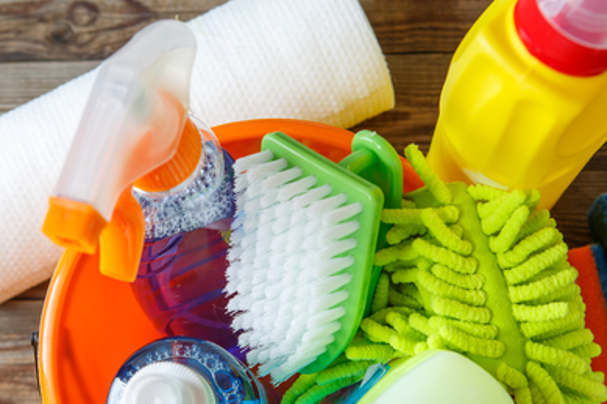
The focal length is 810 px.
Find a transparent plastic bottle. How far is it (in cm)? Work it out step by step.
Position in the image: (150, 186)
Endpoints: (128, 42), (175, 333)
Apparent size = sqrt((175 - 128)**2 + (333 - 42)**2) = 295 px
True size ~ 10.1 cm
Depth = focal length * true size / apparent size = 810 * 10.1 / 295 = 27.7 cm
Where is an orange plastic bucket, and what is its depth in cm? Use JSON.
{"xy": [122, 329], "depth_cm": 39.9}
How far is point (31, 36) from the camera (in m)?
0.501
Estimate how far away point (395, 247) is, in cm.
33.4
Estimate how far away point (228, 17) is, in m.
0.426
